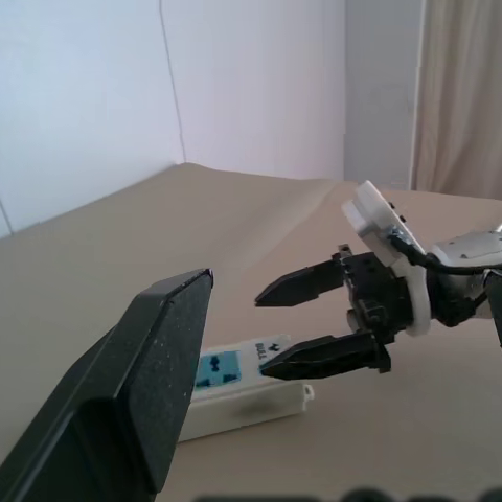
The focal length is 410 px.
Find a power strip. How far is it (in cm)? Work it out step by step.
Pixel: (234, 396)
Edges: (229, 345), (248, 424)
Apparent size = sqrt((248 - 229)**2 + (424 - 345)**2) = 81 px
True size ~ 6.5 cm
Distance from the camera = focal length * true size / apparent size = 410 * 6.5 / 81 = 32.9 cm
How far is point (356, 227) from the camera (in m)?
0.273
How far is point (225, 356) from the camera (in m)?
0.335
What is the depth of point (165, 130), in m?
0.838
